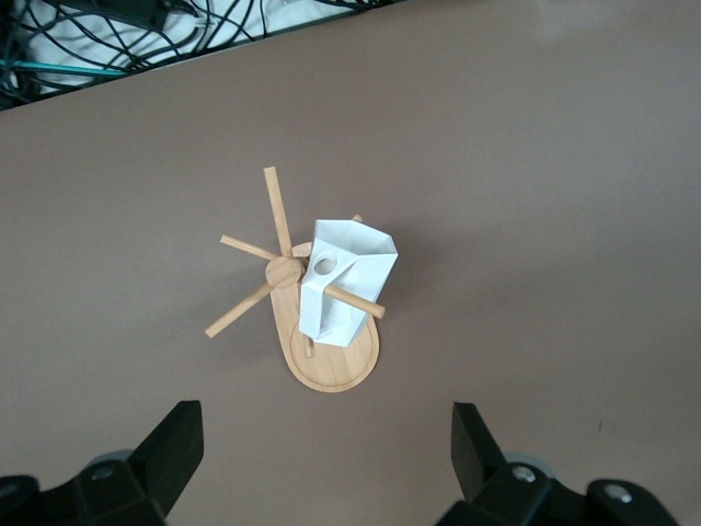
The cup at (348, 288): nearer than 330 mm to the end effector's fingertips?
Yes.
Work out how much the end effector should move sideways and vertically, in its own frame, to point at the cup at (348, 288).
Right 5 mm, up 26 mm.
